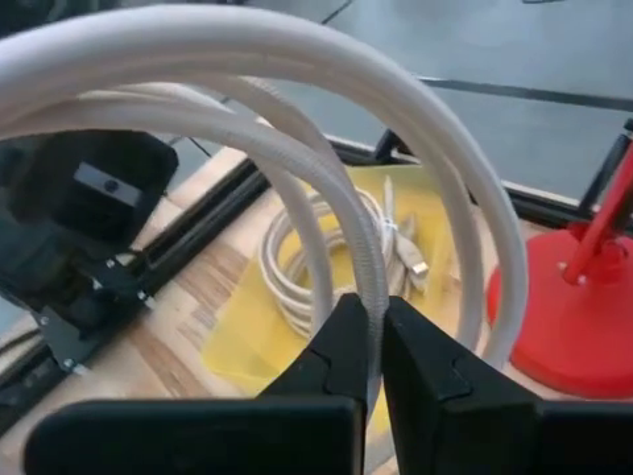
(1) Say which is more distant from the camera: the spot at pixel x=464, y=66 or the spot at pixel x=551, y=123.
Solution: spot at pixel x=464, y=66
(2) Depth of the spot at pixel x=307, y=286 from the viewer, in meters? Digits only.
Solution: 0.478
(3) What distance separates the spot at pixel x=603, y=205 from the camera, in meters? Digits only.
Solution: 0.278
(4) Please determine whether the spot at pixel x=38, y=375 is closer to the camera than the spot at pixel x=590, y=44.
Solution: yes
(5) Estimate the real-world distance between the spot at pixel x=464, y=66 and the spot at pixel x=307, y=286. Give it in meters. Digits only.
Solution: 2.346
